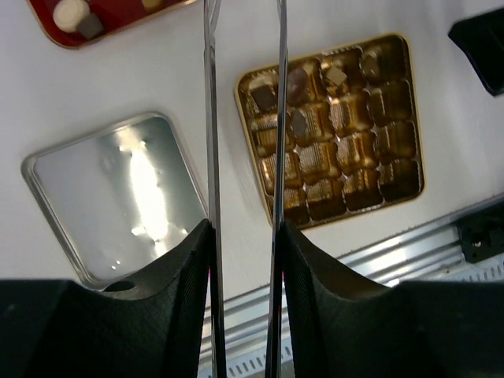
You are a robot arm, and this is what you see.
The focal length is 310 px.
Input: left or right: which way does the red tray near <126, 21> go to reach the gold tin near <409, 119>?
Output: Right.
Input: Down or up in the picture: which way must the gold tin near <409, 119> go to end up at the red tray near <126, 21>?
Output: Up.
